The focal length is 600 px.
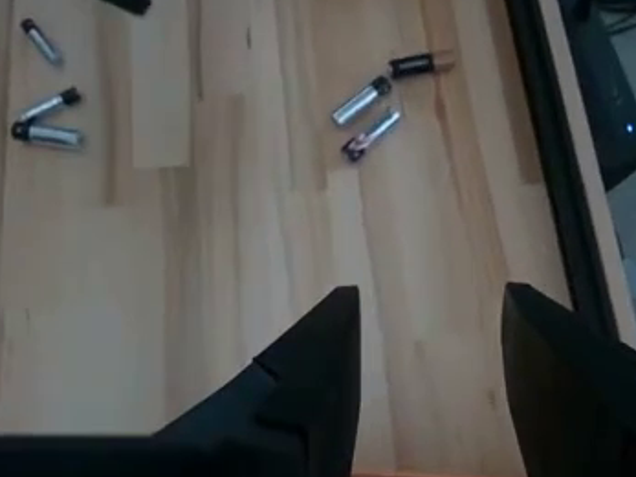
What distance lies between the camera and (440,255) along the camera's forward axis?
410mm

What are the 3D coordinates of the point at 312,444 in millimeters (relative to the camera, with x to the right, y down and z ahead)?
(0, 22, 65)

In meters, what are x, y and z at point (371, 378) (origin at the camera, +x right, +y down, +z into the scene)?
(0.035, 0.091, 0.394)

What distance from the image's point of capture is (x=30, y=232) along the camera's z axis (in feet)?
1.420

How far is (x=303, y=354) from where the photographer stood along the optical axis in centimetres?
7.8

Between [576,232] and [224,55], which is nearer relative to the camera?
[576,232]

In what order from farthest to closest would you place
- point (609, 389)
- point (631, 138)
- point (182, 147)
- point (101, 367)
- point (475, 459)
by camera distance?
point (631, 138) → point (182, 147) → point (101, 367) → point (475, 459) → point (609, 389)

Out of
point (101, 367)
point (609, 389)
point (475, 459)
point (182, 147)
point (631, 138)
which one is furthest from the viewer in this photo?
point (631, 138)

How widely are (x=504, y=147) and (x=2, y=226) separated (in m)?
0.361

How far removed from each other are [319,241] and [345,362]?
334 mm

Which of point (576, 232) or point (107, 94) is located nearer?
point (576, 232)

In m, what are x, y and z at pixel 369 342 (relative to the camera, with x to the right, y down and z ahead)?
(0.035, 0.068, 0.400)

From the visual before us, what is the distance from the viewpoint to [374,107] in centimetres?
43.9

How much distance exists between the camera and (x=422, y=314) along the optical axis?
0.401 metres

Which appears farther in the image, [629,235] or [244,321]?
[629,235]

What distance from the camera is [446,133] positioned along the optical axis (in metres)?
0.430

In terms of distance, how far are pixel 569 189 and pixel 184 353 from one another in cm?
28.2

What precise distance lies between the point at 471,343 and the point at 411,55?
214mm

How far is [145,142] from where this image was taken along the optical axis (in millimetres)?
443

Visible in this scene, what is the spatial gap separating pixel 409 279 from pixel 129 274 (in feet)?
0.628

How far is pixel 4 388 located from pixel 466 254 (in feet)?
1.041

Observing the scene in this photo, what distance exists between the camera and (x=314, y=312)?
0.303ft

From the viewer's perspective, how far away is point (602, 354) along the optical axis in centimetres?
7.4
